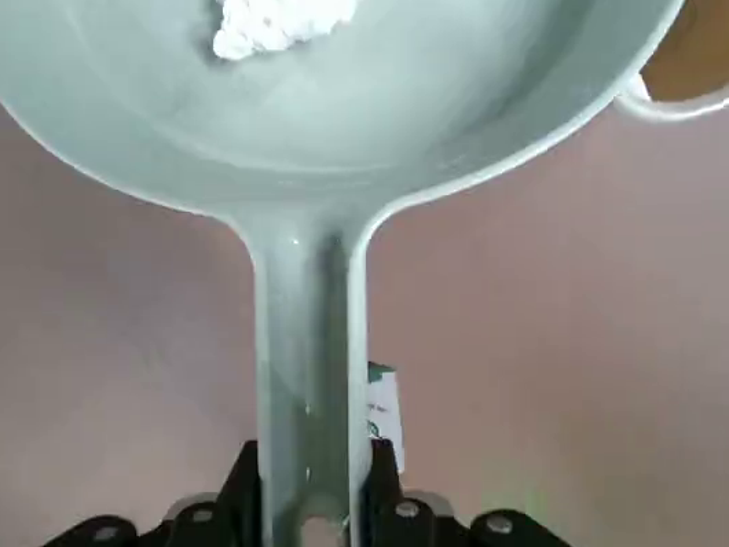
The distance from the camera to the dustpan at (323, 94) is 19.6 cm.
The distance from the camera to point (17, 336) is 52.3 cm.
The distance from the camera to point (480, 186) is 42.3 cm.
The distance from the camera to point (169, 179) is 15.8 cm.
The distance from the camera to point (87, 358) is 52.2 cm.
